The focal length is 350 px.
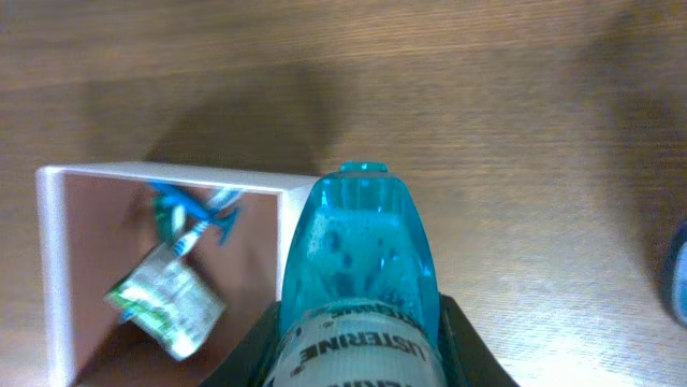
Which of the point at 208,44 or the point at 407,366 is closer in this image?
the point at 407,366

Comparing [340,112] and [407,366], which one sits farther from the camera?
[340,112]

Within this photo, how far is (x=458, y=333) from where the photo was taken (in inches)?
2.78

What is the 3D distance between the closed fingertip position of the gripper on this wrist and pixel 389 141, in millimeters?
210

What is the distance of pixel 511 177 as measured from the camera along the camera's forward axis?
267mm

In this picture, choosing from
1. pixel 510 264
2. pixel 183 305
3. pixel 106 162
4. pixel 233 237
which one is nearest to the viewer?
pixel 510 264

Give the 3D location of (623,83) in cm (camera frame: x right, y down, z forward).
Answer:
(19.9, -7.7, 24.3)

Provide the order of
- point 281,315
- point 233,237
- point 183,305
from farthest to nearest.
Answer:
point 233,237 > point 183,305 > point 281,315

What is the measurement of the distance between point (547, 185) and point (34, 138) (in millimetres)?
503

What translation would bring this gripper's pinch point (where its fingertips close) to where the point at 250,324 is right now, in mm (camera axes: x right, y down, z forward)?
(-87, 93, 242)

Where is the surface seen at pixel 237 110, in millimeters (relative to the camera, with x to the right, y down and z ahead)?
(-92, -74, 313)

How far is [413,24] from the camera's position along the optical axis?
0.888ft

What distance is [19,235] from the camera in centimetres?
39.5

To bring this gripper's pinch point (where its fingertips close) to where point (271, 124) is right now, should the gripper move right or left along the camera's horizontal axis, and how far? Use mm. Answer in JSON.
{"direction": "left", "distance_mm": 61}

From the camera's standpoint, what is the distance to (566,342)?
0.273m

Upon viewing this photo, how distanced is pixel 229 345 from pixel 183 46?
29.0cm

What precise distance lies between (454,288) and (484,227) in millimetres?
57

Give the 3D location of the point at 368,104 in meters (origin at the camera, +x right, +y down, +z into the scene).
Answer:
(0.023, -0.072, 0.286)

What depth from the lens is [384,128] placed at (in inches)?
11.24

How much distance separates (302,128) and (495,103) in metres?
0.156

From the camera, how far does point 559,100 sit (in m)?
0.253

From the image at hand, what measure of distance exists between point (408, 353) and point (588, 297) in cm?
27.3

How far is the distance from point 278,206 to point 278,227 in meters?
0.019

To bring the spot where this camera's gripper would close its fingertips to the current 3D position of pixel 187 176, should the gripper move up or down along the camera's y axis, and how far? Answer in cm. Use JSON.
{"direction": "up", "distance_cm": 4.6}

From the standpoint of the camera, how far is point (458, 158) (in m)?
0.275

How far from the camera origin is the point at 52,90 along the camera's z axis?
36.0 cm

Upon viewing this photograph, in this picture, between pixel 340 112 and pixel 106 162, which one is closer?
pixel 340 112
